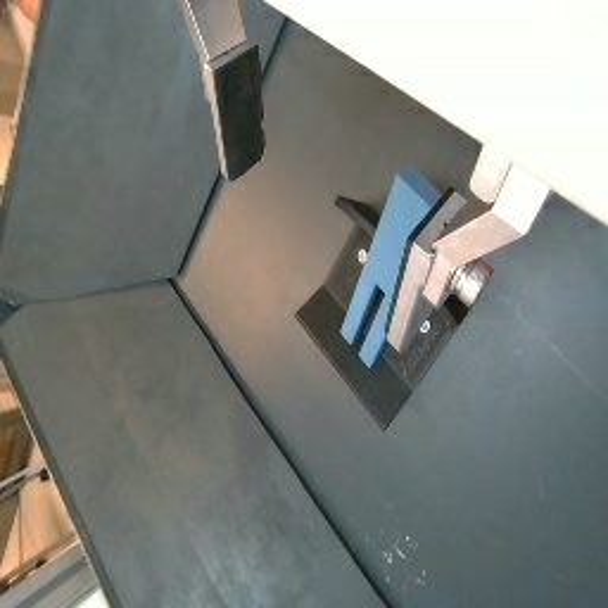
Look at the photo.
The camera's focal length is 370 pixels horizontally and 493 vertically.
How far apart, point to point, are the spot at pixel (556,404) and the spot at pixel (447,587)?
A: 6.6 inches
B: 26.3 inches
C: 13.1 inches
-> A
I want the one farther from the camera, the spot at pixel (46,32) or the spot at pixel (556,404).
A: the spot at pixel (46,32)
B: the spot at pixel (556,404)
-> A
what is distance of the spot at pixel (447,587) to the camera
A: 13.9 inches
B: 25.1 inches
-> A
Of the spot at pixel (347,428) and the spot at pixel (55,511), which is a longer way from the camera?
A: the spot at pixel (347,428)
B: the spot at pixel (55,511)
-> B
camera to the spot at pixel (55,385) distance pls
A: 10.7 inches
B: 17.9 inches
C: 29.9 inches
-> B
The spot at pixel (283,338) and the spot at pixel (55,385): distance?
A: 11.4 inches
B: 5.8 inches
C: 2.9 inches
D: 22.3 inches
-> A
